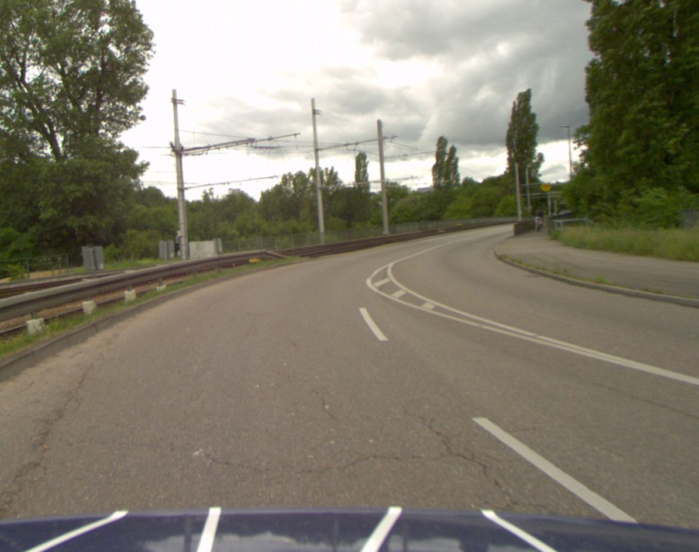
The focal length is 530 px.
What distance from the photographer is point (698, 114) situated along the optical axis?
96.6 ft

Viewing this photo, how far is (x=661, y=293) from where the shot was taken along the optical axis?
503 inches

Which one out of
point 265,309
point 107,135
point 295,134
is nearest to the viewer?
point 265,309

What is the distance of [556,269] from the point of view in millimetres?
18011

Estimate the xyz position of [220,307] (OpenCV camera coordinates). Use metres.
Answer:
(-2.79, 0.70, 11.02)

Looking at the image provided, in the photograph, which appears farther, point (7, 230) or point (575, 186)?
point (575, 186)

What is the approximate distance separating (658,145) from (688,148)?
175cm

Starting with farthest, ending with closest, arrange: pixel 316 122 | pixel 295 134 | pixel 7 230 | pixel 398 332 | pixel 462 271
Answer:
pixel 316 122 > pixel 7 230 > pixel 295 134 > pixel 462 271 > pixel 398 332

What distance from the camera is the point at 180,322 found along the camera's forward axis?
9580 mm

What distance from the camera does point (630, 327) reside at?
31.6 feet

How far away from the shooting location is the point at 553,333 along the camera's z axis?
897cm

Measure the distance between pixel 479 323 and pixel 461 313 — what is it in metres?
1.13

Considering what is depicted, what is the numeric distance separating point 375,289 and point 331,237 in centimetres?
3323

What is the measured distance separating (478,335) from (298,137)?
23.9 metres

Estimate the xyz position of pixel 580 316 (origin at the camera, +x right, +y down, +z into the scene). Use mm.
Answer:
(3755, 668, 10609)

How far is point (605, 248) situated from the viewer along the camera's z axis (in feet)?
76.1

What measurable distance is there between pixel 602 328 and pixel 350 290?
6.00m

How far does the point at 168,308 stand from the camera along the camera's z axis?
11311 millimetres

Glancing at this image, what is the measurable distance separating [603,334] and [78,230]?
43.0 m

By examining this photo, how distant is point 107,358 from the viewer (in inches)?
271

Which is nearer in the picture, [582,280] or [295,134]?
[582,280]

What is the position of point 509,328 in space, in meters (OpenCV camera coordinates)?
(2.30, 0.80, 9.25)

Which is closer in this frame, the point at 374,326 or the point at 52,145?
the point at 374,326
